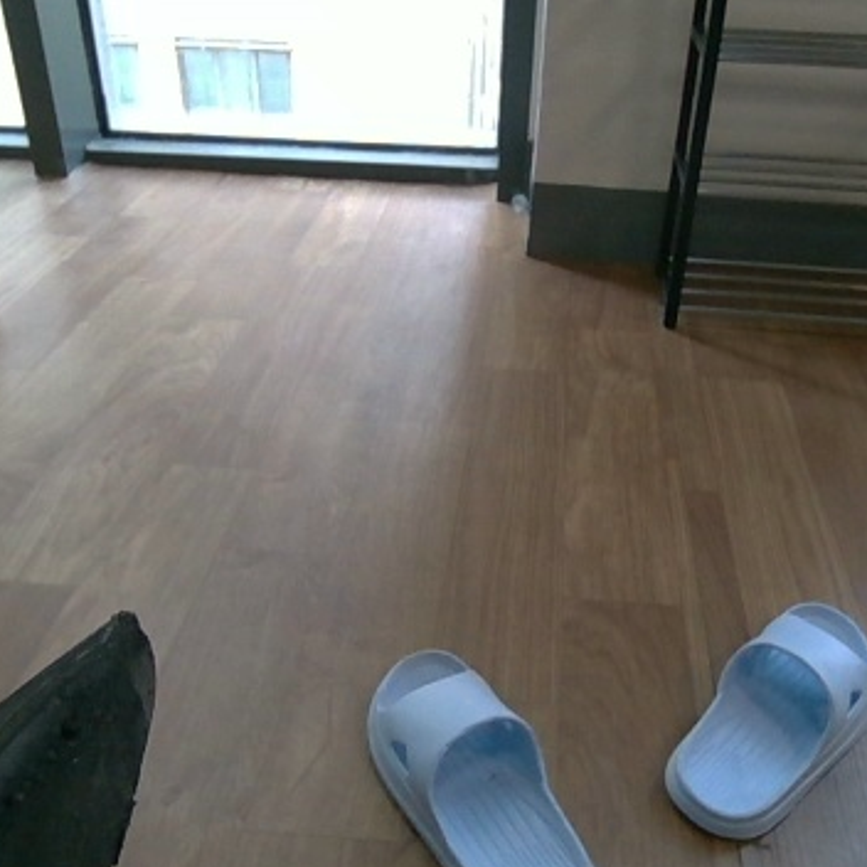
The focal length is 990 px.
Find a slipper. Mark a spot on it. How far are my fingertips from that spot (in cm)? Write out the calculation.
Where the fingertips would meet: at (541, 649), depth ≈ 10.2 cm
Slipper: at (459, 759), depth ≈ 66.3 cm
Ahead = object depth − fingertip depth = 66.3 − 10.2 = 56.1 cm
Right of the fingertips ≈ -0.6 cm
Down from the fingertips ≈ 19.3 cm
Straight-line distance = √(ahead² + right² + down²) = √(56.1² + (-0.6)² + 19.3²) = 59.3 cm
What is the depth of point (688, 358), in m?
1.186
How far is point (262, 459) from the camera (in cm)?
100.8
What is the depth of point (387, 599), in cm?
82.2
